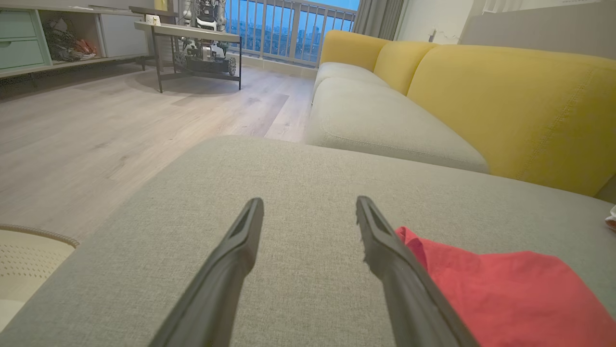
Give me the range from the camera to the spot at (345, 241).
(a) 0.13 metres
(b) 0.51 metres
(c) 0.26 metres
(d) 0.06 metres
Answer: (c) 0.26 metres
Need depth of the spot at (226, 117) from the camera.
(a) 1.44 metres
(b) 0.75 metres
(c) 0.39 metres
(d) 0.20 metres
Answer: (a) 1.44 metres
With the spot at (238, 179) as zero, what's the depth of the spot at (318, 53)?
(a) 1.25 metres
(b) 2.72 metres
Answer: (b) 2.72 metres
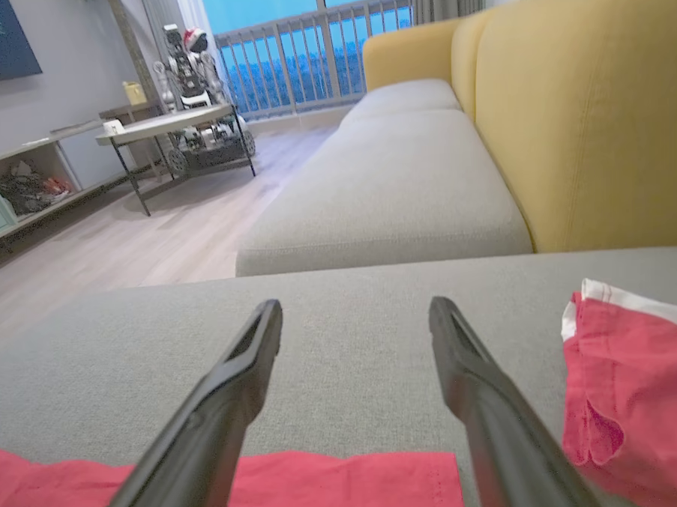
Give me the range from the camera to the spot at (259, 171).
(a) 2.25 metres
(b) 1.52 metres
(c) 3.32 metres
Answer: (a) 2.25 metres
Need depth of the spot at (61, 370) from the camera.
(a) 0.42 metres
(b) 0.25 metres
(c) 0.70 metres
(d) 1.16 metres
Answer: (a) 0.42 metres
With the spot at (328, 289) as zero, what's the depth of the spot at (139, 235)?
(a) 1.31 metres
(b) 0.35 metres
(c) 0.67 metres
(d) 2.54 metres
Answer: (a) 1.31 metres
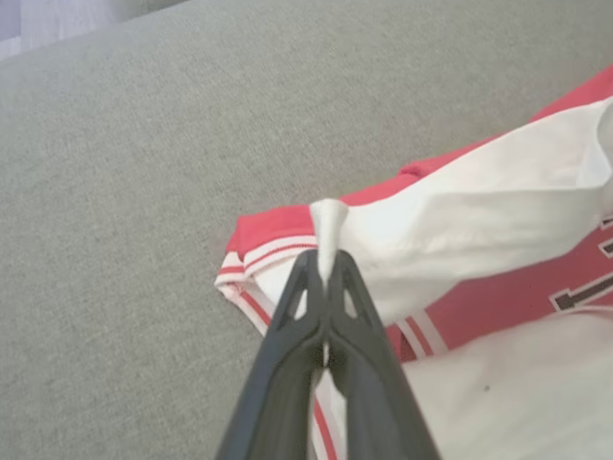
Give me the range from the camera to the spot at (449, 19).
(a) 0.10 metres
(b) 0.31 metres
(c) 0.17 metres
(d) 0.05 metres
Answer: (b) 0.31 metres
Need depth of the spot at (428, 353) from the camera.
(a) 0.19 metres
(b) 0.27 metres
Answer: (a) 0.19 metres
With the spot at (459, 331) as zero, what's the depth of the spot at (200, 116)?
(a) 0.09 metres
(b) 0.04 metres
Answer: (a) 0.09 metres
